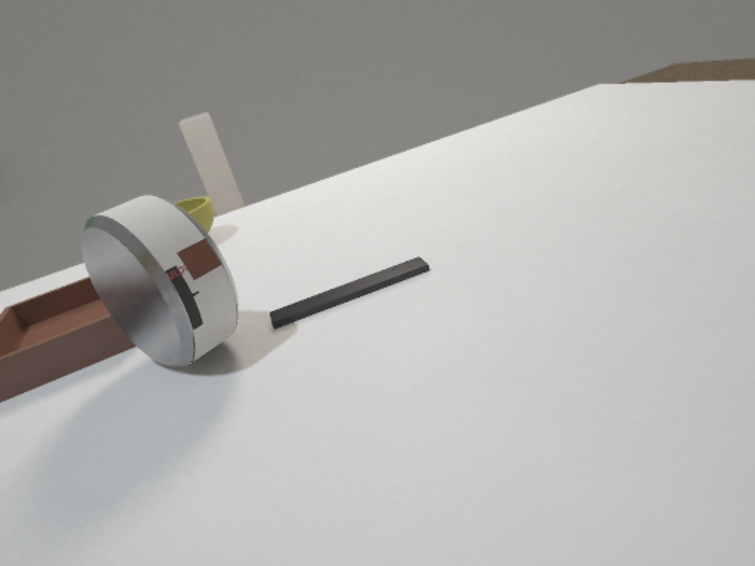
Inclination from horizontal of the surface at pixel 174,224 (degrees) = 45
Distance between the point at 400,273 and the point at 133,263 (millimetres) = 136
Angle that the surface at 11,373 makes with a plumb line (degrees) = 0
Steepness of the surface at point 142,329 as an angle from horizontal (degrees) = 90
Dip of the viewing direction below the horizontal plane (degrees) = 23
